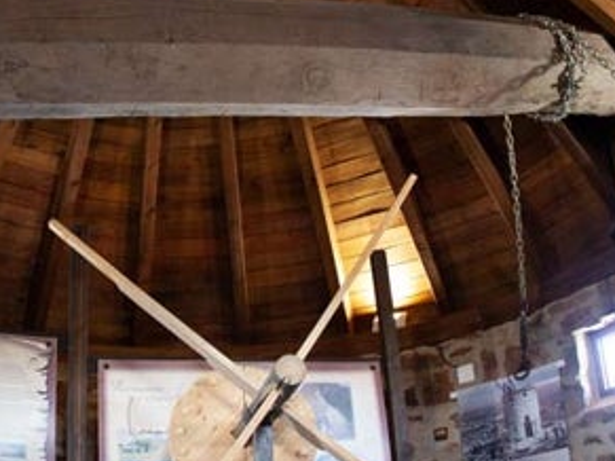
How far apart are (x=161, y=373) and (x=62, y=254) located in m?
1.54

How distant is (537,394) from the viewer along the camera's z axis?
8.31 meters

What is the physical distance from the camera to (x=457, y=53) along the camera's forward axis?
5.84 m

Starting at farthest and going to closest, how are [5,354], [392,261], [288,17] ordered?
[392,261], [5,354], [288,17]

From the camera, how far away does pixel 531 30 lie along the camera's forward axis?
6.12 metres

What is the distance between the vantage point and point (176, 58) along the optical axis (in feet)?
17.6

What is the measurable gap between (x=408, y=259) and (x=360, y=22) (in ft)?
13.1

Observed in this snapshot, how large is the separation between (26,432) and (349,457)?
7.94 ft

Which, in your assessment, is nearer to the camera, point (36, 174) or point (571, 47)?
point (571, 47)

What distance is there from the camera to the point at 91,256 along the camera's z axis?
22.6ft

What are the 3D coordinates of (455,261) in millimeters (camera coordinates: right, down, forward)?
(1144, 240, 9257)

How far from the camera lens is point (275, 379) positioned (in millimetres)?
6300

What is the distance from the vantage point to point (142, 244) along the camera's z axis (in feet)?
30.0

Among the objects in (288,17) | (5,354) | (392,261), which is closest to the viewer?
(288,17)

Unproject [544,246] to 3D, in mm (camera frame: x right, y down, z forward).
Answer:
(1718, 115, 8756)

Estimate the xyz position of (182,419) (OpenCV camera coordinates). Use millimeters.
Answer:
(-784, 1190, 7151)

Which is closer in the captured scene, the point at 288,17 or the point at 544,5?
the point at 288,17

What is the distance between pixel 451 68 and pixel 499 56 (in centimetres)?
29

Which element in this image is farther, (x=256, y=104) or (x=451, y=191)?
(x=451, y=191)

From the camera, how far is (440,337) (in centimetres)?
906

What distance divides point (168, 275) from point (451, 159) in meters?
2.52

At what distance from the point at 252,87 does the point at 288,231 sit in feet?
13.7

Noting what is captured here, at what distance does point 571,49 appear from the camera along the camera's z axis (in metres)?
6.15
